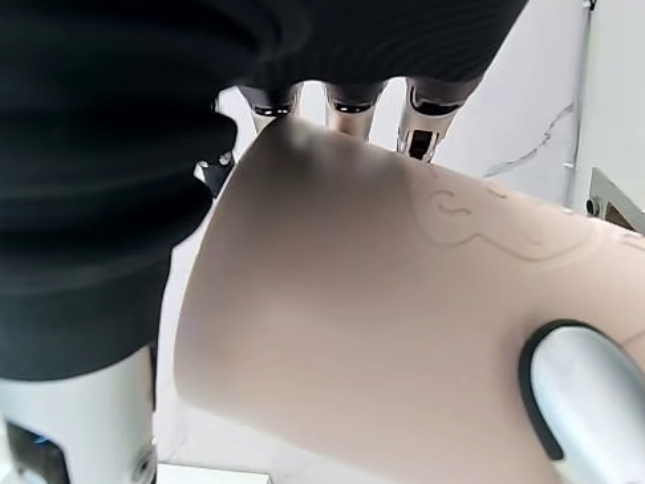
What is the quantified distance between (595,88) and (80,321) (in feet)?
2.36

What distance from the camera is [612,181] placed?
0.56m

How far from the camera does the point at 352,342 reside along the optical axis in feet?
0.33

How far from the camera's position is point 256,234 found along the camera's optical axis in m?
0.10

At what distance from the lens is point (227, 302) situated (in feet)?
0.34

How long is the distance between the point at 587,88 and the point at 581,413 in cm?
69.5

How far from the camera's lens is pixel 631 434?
7.8cm

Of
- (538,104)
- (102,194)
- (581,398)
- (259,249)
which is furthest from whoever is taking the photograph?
(538,104)

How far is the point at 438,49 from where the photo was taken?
0.08 m

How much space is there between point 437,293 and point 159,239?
6.7 cm

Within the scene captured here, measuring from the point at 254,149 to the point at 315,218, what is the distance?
2.6cm

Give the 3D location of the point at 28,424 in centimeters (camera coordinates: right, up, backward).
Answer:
(-5.0, -3.1, -6.9)

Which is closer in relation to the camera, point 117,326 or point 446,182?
point 117,326

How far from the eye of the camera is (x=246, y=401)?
0.10 m

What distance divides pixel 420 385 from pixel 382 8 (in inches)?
3.08

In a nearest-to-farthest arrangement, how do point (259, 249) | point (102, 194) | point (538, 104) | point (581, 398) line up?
point (102, 194), point (581, 398), point (259, 249), point (538, 104)

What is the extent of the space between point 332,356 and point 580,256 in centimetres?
6.6

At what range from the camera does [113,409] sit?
73 mm

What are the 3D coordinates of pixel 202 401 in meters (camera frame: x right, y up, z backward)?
(-0.031, -0.041, -0.106)

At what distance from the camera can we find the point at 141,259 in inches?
2.36

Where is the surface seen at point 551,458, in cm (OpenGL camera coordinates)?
(4.7, -4.5, -8.7)

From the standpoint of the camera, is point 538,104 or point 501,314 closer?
point 501,314

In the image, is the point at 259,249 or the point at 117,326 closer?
the point at 117,326
